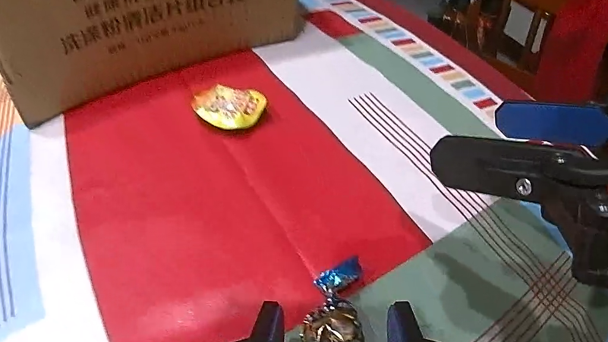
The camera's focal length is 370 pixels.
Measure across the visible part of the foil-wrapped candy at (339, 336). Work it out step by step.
Physical span ~ 2.4 cm
Opposite edges: (302, 341), (363, 334)
Apparent span = sqrt((363 - 302)**2 + (341 - 334)**2) = 61 px
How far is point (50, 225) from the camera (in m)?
0.159
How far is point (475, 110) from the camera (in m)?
0.251
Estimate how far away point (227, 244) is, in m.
0.167
